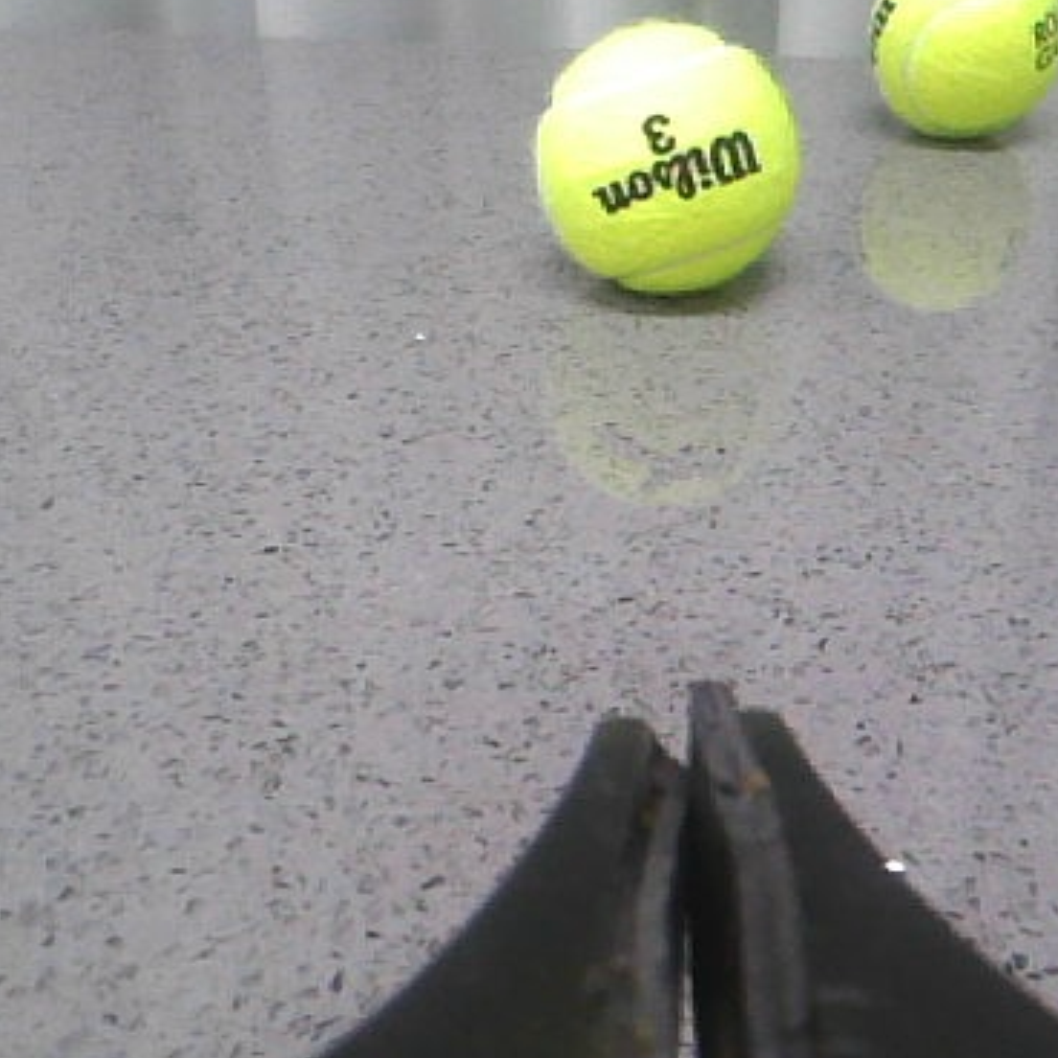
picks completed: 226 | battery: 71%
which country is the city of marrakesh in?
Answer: marrakesh is in morocco.
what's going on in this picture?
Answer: two yellow-green tennis balls sit on a shiny speckled grey surface, with dark gripper fingers poking in from the bottom.
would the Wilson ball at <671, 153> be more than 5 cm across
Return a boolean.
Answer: true
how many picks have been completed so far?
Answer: 226 picks
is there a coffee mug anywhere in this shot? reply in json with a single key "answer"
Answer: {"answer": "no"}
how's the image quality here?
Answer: it's fairly bright but a bit soft and grainy.
